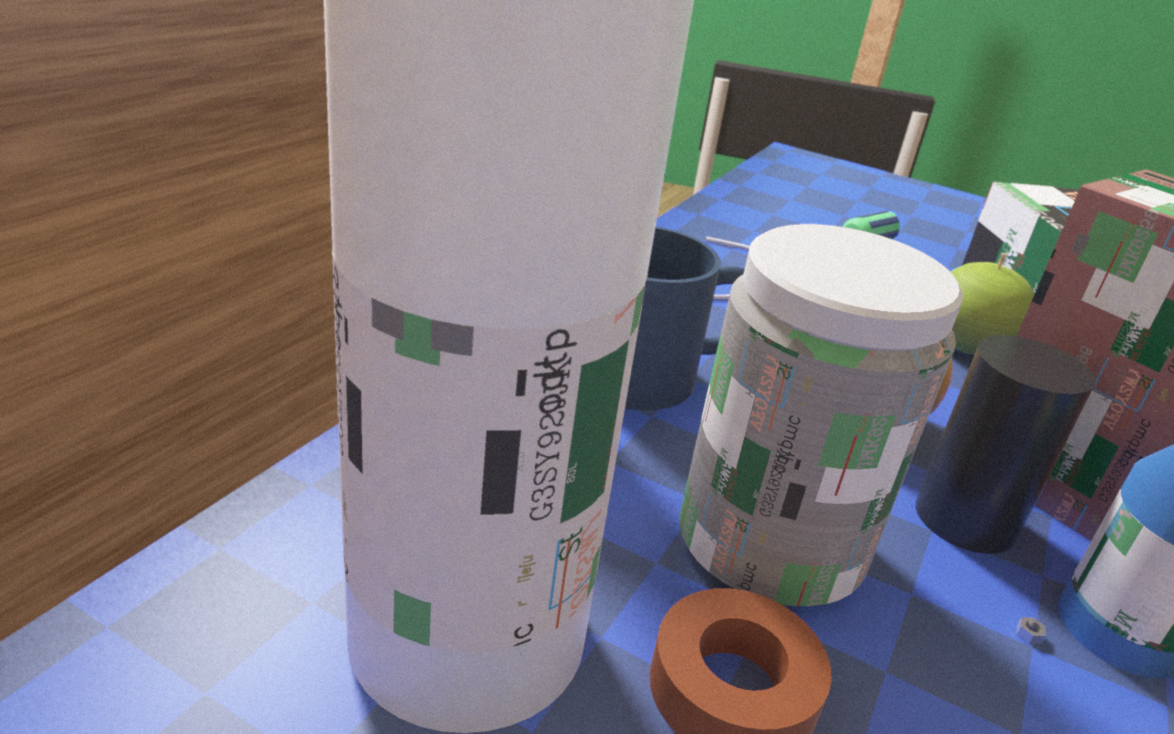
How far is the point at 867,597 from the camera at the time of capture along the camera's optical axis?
0.369 metres

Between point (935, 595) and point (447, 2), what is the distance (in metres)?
0.317

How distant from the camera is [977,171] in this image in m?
3.352

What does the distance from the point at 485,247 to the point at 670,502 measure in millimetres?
234

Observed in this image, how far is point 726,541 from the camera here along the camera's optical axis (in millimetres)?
349

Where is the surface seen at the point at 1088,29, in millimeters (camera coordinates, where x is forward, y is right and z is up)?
(3045, 1745, 1173)

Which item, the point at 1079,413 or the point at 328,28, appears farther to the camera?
the point at 1079,413

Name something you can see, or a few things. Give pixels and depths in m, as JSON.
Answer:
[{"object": "cylinder", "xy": [1002, 442], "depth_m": 0.374}, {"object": "nut", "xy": [1031, 630], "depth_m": 0.356}]

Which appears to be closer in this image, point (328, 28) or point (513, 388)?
point (328, 28)

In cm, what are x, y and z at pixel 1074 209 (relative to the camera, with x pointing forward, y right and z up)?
(38.9, 21.7, 7.0)

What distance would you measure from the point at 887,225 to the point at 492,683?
21.59 inches

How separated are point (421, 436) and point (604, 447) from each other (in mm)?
55

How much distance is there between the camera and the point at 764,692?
0.297m

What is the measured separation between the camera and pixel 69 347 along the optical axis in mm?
597

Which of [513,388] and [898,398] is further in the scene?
[898,398]

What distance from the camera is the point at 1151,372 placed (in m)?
0.380

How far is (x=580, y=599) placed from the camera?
11.35 inches

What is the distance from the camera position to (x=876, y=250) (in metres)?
0.332
